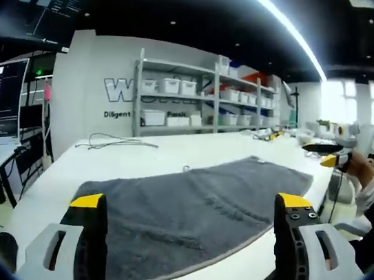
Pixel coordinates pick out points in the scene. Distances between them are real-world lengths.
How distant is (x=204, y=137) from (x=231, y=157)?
57.5cm

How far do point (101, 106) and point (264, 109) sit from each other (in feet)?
15.18

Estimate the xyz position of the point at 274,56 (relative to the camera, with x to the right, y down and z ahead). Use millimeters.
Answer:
(2484, -2322, 3053)

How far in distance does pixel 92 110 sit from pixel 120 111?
597mm

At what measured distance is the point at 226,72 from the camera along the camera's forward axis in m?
2.85

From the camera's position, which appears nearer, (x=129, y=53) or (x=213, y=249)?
(x=213, y=249)

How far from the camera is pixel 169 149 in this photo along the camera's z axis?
0.81 metres

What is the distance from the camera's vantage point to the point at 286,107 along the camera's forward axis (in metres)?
4.71

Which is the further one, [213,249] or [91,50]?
[91,50]

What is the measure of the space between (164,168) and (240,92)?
10.269 ft

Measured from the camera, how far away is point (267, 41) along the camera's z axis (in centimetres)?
242.2

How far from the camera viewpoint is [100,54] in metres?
2.12

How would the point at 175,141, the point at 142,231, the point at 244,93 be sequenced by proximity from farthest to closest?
the point at 244,93, the point at 175,141, the point at 142,231

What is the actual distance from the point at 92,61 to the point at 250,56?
3.92 m

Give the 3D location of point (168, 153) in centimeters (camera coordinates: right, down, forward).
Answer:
(-9.4, 7.0, 73.2)

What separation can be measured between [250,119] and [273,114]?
4.451 ft

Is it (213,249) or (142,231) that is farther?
(142,231)

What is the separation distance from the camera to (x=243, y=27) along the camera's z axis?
2099 millimetres

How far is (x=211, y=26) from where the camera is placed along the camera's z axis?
221.0 cm

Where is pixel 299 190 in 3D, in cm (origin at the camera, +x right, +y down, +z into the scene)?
(33.5, 15.8, 32.0)

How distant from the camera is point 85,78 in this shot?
1980 millimetres

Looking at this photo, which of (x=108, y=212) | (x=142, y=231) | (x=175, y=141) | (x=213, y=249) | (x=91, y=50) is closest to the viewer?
(x=213, y=249)

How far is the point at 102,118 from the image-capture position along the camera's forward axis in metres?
2.42
